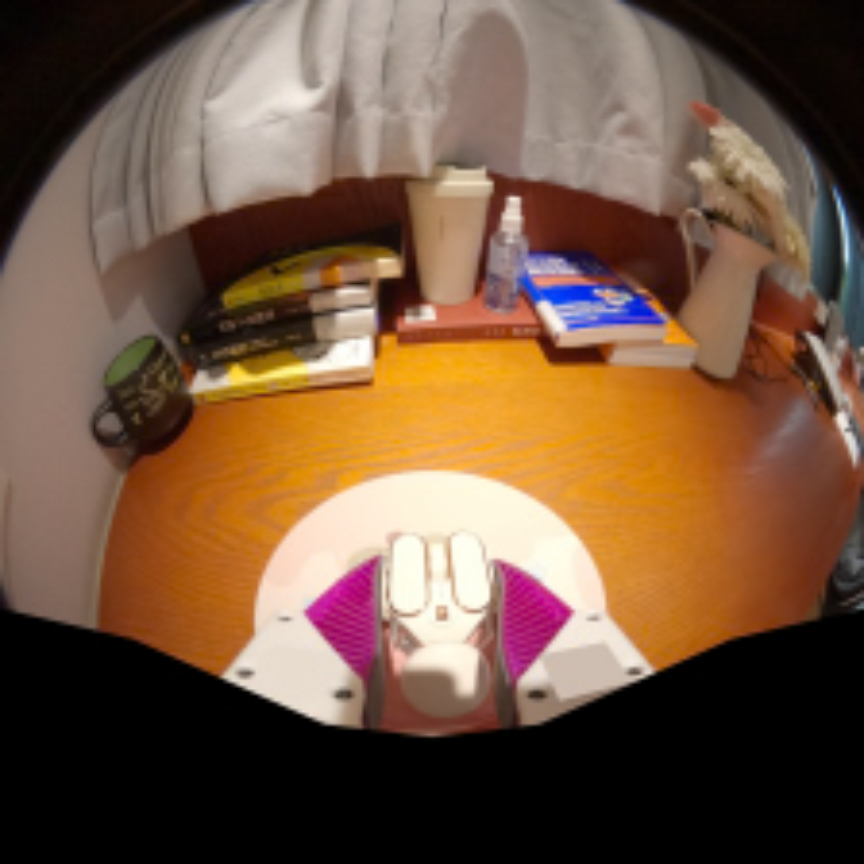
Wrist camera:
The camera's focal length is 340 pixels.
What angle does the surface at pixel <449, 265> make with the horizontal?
85°.

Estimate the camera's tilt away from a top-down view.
40°.

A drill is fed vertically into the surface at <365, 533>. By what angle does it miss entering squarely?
1°.

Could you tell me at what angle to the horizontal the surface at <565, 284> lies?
7°.

